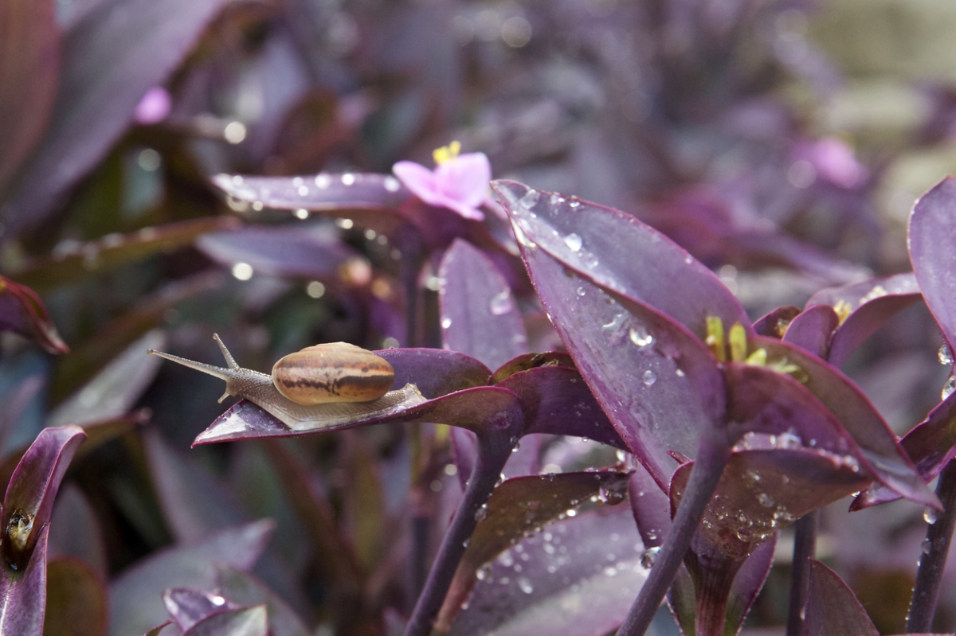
The depth at the purple leaf seen at (434, 410) is 13.6 cm.
Of the plant stem seen at (460, 530) and the pink flower seen at (450, 181), the camera is farther from the pink flower.
